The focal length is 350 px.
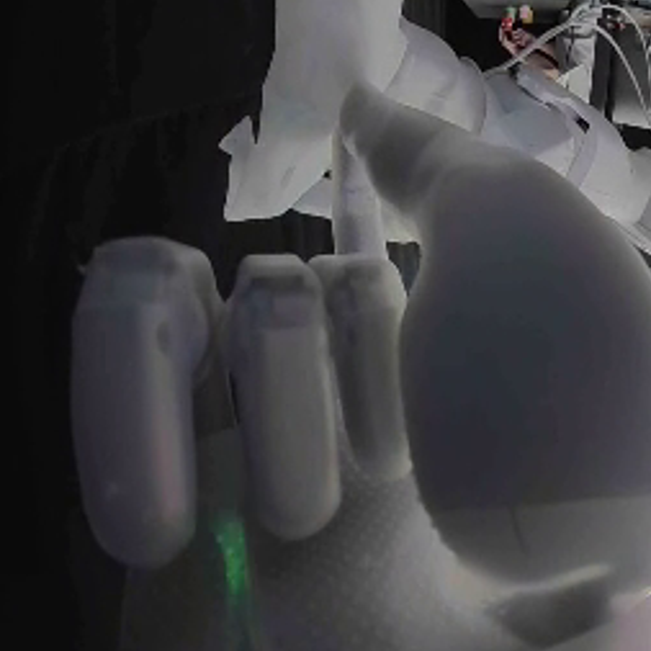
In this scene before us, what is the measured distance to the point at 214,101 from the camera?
72.0cm

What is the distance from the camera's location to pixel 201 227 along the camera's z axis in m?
0.777

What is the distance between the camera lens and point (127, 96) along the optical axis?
21.57 inches

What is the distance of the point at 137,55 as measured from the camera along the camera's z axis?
21.10 inches

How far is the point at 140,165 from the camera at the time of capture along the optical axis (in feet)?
2.010

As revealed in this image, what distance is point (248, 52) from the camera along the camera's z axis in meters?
0.754

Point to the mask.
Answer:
(320, 63)

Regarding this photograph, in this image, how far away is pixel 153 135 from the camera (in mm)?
618

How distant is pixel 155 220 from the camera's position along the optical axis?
67.1 cm
